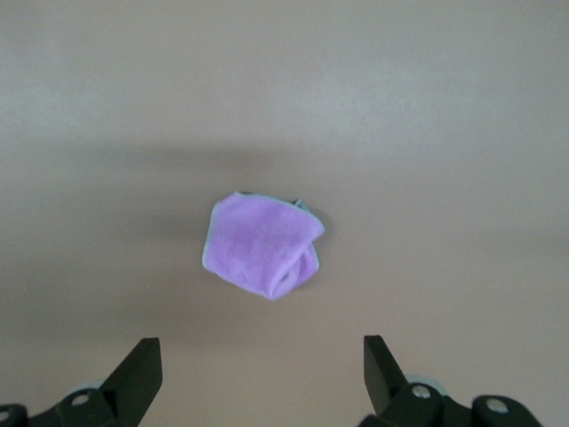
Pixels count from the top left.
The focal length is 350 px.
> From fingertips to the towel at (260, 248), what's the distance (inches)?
12.5
